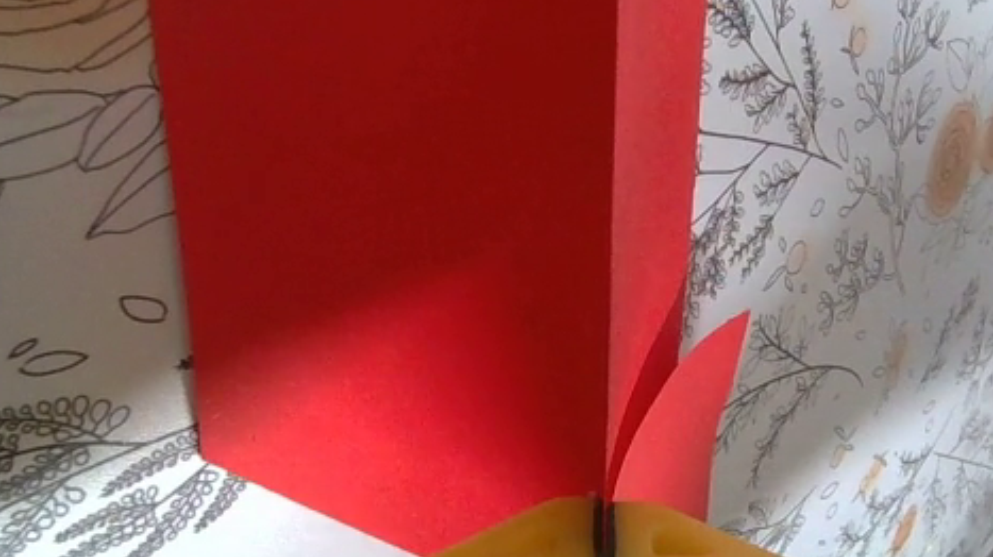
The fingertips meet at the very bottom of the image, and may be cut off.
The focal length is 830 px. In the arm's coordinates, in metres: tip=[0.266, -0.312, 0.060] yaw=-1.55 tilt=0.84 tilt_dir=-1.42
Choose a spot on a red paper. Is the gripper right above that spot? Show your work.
Red paper: at (432, 66)
Where the gripper would land: (376, 404)
Error right in the image ≈ -0.008 m (as if seen from straight overhead; perspective puts the point's pixel right of the landing spot)
Error up in the image ≈ 0.053 m
Image right, in the arm's axes = (cos(yaw), sin(yaw)) = (cos(-1.55), sin(-1.55)) = (0.021, -1.000)
Image up, in the arm's axes = (-sin(yaw), cos(yaw)) = (1.000, 0.021)
Move = error right * image right + error up * image up = -0.008 * (0.021, -1.000) + 0.053 * (1.000, 0.021) = (0.053, 0.009) m
Goal = tip + move = (0.266, -0.312) + (0.053, 0.009) = (0.319, -0.303) m
Distance to move = sqrt(0.053^2 + 0.009^2) = 0.054 m
Lined up (within 0.02 m)? 0.054 >= 0.02, so no
